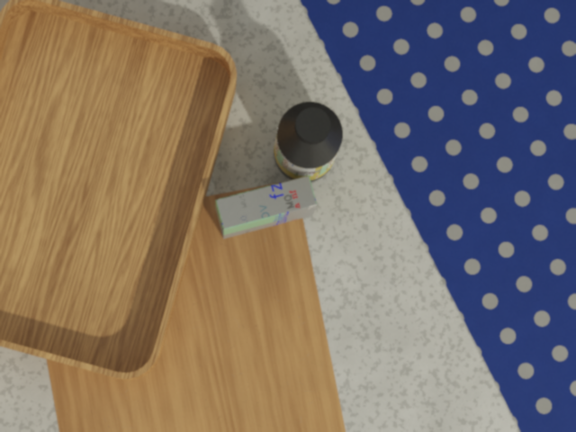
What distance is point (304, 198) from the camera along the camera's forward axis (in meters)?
1.376

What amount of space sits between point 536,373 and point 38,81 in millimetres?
926

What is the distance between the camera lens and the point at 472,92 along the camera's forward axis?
214.0cm

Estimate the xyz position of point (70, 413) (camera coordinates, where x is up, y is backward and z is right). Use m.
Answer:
(-0.180, -1.410, -0.198)

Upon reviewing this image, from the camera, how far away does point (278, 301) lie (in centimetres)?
143.2

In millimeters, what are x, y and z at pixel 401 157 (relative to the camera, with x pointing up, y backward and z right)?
(80, -2123, 157)

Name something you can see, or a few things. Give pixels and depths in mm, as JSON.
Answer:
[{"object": "box", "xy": [265, 207], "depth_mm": 1373}]

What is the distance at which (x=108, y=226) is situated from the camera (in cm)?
143.1

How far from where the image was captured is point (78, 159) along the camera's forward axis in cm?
143.8

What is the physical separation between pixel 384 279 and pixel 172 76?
275 millimetres

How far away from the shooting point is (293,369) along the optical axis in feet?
4.673

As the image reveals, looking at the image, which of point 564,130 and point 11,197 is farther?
point 564,130

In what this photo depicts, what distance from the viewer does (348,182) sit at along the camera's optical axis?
1.451 m

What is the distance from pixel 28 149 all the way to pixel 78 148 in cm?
4.7

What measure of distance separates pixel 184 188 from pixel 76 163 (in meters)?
0.102

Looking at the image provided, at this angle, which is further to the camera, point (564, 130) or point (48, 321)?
point (564, 130)

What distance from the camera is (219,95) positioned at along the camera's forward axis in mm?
1452
